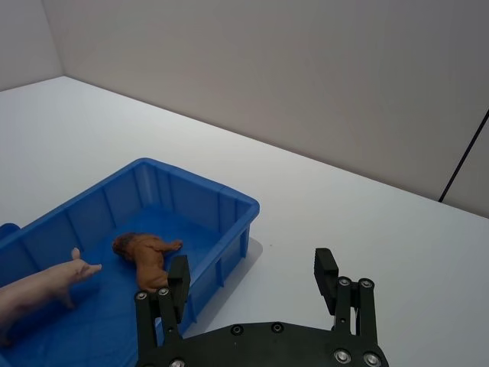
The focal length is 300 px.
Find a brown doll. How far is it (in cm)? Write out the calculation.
Position in the image: (145, 248)
Opposite edges: (138, 285), (149, 234)
Apparent size = √((149 − 138)² + (285 − 234)²) = 52 px
True size ≈ 5.7 cm
Distance = focal length × true size / apparent size = 300 × 5.7 / 52 = 32.9 cm
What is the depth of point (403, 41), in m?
0.38
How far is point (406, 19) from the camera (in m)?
0.37
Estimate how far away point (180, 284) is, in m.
0.16
